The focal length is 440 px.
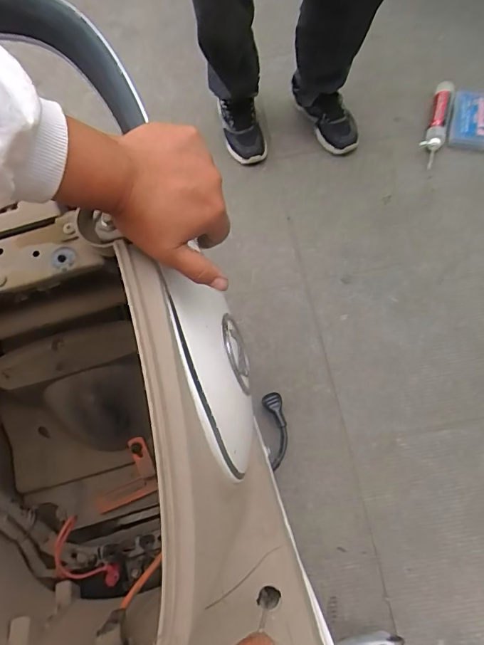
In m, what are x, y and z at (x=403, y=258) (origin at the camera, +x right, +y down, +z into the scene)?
(0.413, -0.163, 1.119)

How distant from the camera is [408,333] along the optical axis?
1.044m

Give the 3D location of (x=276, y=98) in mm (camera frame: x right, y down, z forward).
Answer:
(107, -695, 1361)

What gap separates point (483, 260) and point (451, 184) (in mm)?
256

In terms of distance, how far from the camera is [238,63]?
1.061 meters

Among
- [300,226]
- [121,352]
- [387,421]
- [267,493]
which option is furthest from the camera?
[300,226]

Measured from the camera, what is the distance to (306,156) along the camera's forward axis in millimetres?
1285

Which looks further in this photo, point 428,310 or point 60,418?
point 428,310

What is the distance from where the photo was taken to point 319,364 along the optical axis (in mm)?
1032

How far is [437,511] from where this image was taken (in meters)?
0.905

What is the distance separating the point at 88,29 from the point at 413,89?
4.365ft

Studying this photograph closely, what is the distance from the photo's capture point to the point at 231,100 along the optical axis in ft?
3.904

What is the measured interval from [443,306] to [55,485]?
92.3cm

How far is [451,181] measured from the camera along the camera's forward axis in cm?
122.3

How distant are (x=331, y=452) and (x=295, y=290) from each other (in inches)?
15.53

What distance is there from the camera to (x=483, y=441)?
948 mm

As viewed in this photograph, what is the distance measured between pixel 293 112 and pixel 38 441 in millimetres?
1164

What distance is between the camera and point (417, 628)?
32.72 inches

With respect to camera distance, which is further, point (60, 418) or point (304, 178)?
point (304, 178)

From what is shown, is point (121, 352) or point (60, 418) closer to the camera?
point (121, 352)

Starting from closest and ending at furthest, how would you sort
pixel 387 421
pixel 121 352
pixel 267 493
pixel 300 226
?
pixel 121 352
pixel 267 493
pixel 387 421
pixel 300 226

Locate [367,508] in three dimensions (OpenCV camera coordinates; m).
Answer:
(0.262, 0.388, 0.913)

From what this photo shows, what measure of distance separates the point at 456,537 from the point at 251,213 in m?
0.901
